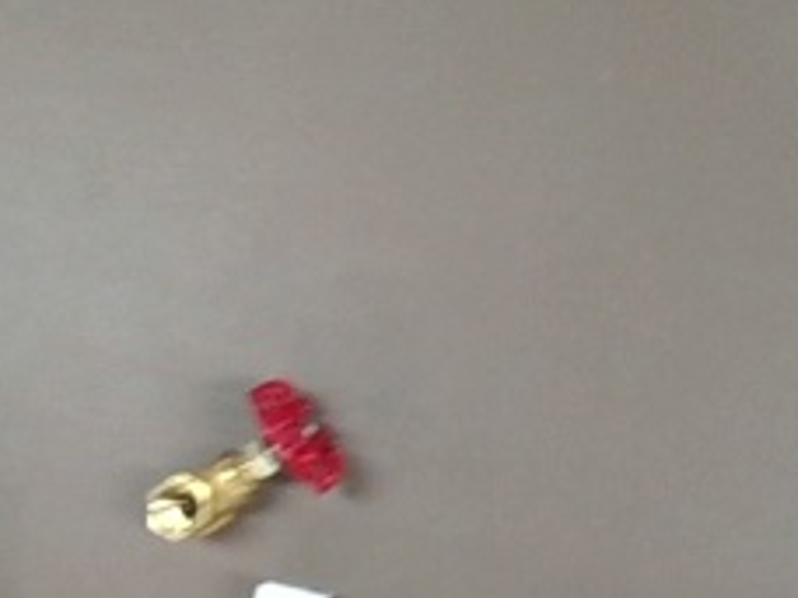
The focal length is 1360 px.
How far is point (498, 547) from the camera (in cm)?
56.4
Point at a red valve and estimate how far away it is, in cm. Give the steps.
Location: (302, 445)
Edges: (263, 382), (328, 490)
Span in pixels = sqrt((328 - 263)^2 + (490 - 382)^2) = 126 px
True span: about 5.0 cm
Depth = focal length * true span / span in pixels = 1360 * 5.0 / 126 = 54.0 cm
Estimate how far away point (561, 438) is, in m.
0.562
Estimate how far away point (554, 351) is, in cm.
56.2
